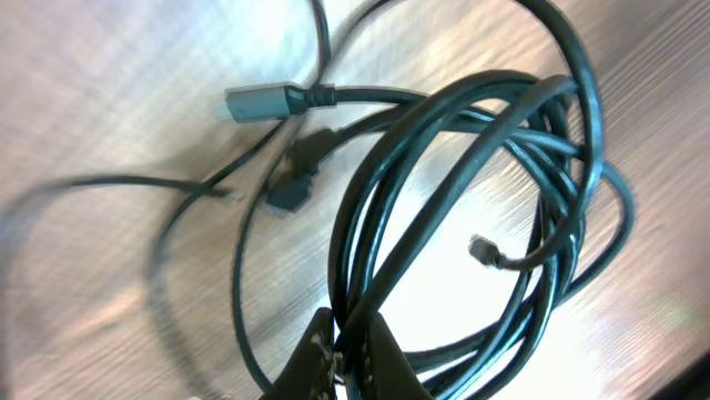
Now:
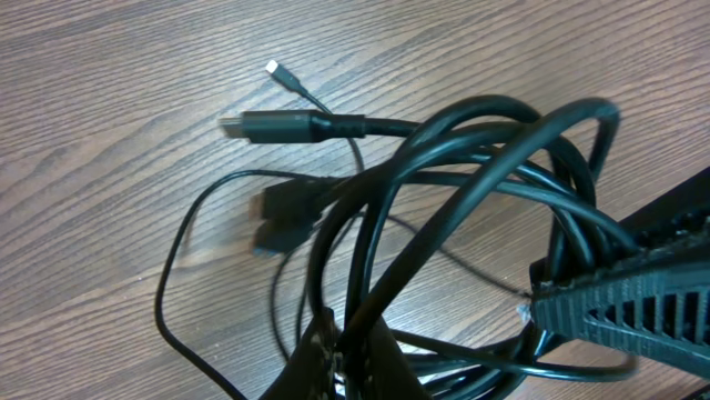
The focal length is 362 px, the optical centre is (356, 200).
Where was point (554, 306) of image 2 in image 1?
moved
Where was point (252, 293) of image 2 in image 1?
[218, 325]
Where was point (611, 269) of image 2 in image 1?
moved
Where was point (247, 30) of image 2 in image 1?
out of view
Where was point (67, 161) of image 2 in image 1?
out of view
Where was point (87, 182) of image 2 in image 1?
out of view
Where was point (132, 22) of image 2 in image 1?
out of view
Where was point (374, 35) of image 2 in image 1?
out of view
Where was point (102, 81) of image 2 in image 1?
out of view
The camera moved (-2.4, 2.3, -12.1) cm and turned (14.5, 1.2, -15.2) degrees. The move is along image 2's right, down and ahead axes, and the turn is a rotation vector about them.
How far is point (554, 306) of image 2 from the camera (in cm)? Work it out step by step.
Match in image 1: it moved, so can't triangulate
Estimated depth ~ 11.6 cm
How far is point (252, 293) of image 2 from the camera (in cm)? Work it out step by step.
Match in image 1: (218, 325)
Lens distortion: small
Corrected for the turn = (218, 325) rotated by (-14.5, -1.2, 15.2) degrees = (148, 391)
Parallax in x = 148 - 252 = -104 px
Pixels from centre = 148 - 356 = -208 px
Depth = (focal length * move right - pixels from centre * move ahead) / parallax = (362 * (-2.4) - (-208) * (-12.1)) / (-104) = (-868.8 - 2516.8) / (-104) = -3385.6 / (-104) = 32.6 cm
